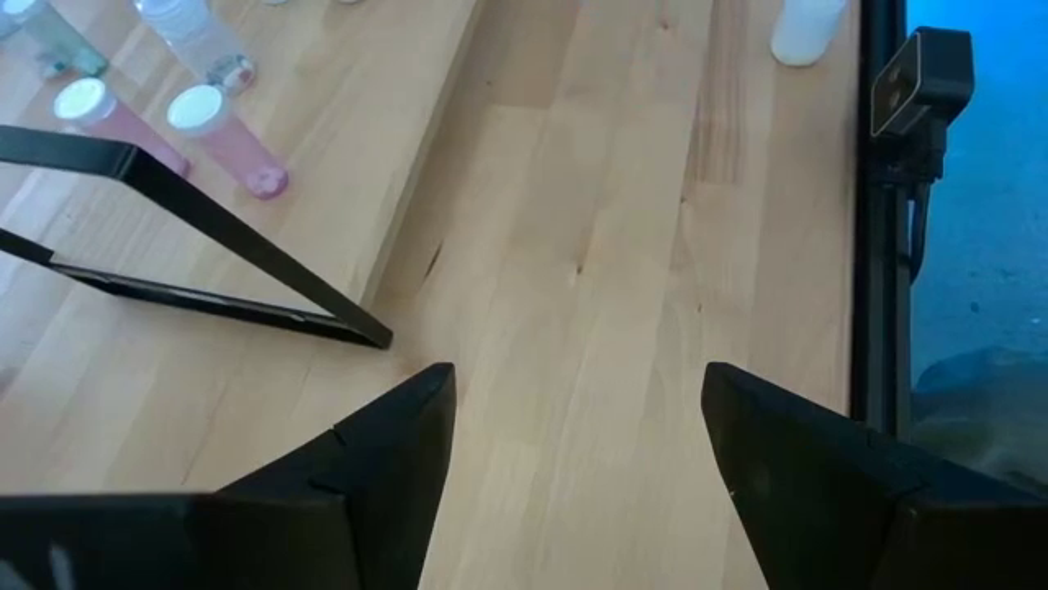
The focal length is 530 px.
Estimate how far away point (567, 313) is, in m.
0.297
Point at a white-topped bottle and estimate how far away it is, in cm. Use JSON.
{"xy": [202, 115], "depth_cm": 24.6}
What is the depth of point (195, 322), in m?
0.326
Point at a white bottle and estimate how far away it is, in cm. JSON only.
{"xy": [198, 35], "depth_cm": 30.4}
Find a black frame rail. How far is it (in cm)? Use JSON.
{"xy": [118, 161], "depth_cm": 14.1}
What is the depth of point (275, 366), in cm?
30.7
